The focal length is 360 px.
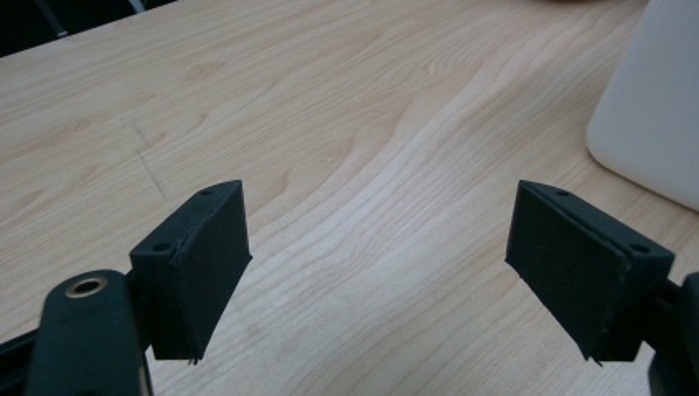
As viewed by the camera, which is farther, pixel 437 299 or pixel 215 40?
pixel 215 40

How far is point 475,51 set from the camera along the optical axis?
299 mm

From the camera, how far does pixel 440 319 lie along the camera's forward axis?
0.156 m

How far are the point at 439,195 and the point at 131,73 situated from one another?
0.962 ft

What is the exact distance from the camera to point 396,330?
15.4 cm

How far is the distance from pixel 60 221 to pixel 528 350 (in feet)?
0.840

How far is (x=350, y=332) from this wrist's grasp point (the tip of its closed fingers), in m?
0.068

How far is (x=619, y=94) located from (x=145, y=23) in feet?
1.428

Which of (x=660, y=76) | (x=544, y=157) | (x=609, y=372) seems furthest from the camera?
(x=544, y=157)

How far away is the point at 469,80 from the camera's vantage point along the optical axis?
0.273 m

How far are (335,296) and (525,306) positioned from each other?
85 mm

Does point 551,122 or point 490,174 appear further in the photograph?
point 551,122

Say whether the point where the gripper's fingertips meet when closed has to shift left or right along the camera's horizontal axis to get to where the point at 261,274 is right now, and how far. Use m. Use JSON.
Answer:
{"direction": "left", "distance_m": 0.054}

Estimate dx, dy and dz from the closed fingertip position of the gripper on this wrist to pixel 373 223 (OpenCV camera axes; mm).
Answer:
(3, 7, 80)

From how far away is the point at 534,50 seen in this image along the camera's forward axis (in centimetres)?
29.5

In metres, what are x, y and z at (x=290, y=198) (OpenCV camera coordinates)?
(-0.033, 0.001, 0.207)

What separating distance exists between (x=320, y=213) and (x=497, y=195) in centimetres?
9.9

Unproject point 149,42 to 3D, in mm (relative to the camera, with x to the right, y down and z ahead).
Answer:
(-200, -156, 357)

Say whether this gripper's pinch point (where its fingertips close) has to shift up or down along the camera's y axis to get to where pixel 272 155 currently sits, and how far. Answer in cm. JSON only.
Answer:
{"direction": "up", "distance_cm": 3.4}

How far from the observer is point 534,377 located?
139 millimetres

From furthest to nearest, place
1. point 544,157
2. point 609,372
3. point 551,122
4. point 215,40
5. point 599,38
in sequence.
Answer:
1. point 215,40
2. point 599,38
3. point 551,122
4. point 544,157
5. point 609,372

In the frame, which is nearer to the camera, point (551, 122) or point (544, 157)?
point (544, 157)

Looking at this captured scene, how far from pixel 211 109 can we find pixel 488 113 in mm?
203

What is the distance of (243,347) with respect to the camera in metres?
0.155

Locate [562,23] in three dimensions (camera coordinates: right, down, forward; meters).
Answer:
(0.195, -0.157, 0.321)

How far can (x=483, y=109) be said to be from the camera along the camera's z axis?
24.8 centimetres

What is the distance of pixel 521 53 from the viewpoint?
0.293 meters
